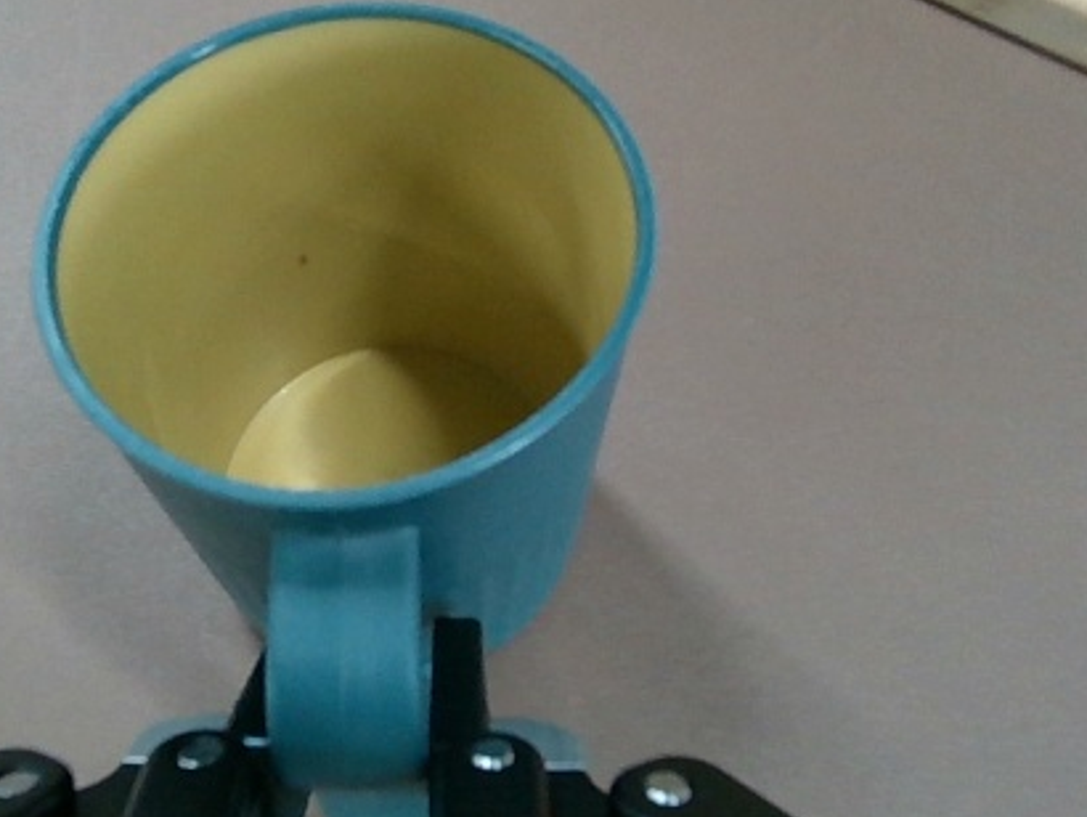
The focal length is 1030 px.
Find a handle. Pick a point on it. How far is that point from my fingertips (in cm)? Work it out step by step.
Where the fingertips would meet: pixel (373, 718), depth ≈ 16.4 cm
Handle: pixel (343, 624), depth ≈ 11.5 cm
Forward = object depth - fingertip depth = 11.5 - 16.4 = -4.9 cm
Right of the fingertips ≈ 0.0 cm
Down from the fingertips ≈ -2.9 cm
Distance = √(forward² + right² + down²) = √((-4.9)² + 0.0² + (-2.9)²) = 5.7 cm
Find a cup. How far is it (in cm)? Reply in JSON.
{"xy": [343, 258], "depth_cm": 19.3}
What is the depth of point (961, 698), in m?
0.191
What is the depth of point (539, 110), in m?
0.152
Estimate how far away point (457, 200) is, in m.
0.177
